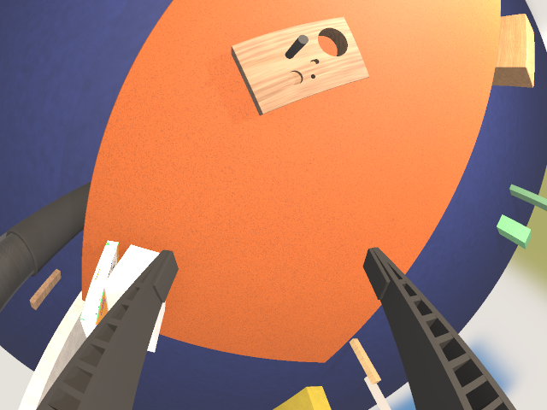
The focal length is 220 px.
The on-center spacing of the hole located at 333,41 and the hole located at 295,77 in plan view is 6.1 cm.
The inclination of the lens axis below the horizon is 67°.
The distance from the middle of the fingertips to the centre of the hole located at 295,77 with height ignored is 12.3 cm.
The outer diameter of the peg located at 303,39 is 0.8 cm.
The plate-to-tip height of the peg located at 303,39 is 4.4 cm.
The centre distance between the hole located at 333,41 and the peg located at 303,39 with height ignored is 5.1 cm.
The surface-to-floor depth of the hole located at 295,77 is 0.6 cm.
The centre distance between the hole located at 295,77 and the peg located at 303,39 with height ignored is 2.4 cm.
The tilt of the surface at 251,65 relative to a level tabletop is 0°.
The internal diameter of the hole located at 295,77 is 1.5 cm.
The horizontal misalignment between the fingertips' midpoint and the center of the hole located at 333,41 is 18.1 cm.
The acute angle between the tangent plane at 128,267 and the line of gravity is 0°.
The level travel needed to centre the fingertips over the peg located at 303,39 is 14.3 cm.
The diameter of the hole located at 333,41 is 3.4 cm.
